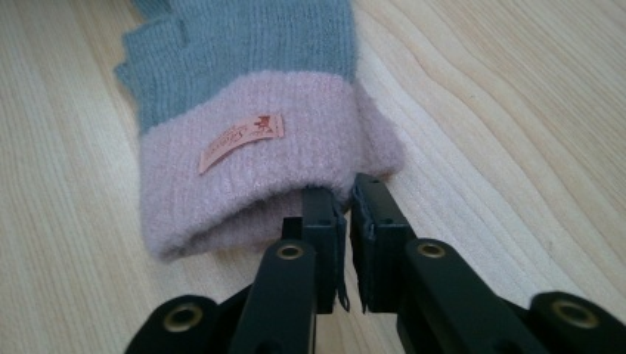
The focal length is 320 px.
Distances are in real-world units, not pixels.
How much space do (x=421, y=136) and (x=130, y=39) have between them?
15.4 centimetres

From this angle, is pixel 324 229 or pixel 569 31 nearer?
pixel 324 229

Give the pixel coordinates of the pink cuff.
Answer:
[244,177]

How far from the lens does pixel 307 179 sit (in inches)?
3.53

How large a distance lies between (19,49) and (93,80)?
0.047 metres

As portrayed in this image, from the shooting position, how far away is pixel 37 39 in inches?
6.66

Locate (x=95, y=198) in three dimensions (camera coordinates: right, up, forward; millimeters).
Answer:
(-96, -10, 141)

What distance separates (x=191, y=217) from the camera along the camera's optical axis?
0.092 meters

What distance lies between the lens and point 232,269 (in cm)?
13.2

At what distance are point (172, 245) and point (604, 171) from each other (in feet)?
0.609

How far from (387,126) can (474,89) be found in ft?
0.169

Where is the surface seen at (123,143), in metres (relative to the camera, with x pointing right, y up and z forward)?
(-0.089, 0.015, 0.150)

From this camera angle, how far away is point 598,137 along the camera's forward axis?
6.01 inches

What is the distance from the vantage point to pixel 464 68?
0.540 feet

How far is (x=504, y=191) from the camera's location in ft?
0.473

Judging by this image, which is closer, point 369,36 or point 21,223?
point 21,223

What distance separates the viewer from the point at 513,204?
14.2 centimetres
